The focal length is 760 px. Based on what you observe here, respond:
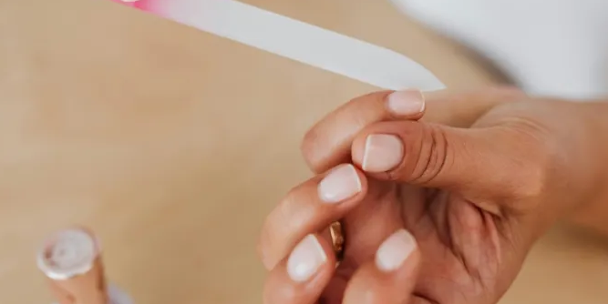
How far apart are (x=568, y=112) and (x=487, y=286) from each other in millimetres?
137

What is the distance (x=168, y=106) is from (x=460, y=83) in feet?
0.72

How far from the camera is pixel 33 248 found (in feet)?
1.53

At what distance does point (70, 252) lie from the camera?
36 centimetres

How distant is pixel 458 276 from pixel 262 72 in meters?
0.26

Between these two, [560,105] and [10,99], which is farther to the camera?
[10,99]

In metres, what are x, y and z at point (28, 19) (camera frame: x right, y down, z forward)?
(-0.23, -0.11, 0.63)

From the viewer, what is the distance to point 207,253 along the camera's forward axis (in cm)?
48

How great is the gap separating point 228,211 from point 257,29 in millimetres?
168

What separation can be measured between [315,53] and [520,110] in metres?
0.14

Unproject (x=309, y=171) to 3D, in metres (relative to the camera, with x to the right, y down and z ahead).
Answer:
(0.00, 0.01, 0.52)

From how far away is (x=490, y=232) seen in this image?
0.41m

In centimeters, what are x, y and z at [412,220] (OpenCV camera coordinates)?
(6, 4, 43)

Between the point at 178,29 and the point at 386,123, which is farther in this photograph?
the point at 178,29

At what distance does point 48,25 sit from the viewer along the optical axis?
62cm

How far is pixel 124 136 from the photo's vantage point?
0.54 m

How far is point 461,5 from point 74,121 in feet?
1.03

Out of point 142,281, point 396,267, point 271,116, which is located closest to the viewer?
point 396,267

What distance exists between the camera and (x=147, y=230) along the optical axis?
49 centimetres

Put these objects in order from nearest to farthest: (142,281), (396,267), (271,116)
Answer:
(396,267), (142,281), (271,116)

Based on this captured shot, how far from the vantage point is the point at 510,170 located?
1.23 ft

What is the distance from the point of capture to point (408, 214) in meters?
0.42

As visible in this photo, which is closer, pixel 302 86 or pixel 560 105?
pixel 560 105
